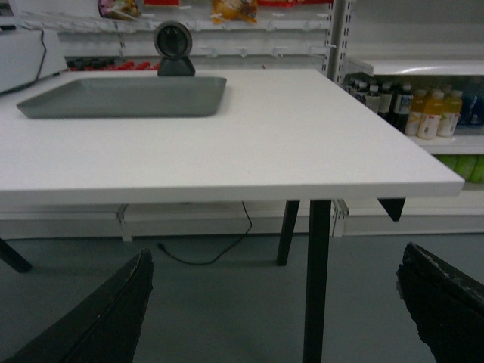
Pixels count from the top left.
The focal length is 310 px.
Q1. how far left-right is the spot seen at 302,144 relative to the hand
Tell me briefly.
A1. From here, 66 mm to the right.

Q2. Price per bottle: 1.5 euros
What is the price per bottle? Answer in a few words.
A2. 1.5 euros

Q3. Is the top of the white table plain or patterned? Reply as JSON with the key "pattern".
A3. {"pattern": "plain"}

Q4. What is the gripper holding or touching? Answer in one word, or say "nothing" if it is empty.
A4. Nothing

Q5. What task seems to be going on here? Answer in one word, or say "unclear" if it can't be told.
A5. Unclear

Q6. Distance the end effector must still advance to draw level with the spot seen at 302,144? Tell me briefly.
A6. 348 mm in the pointing direction.

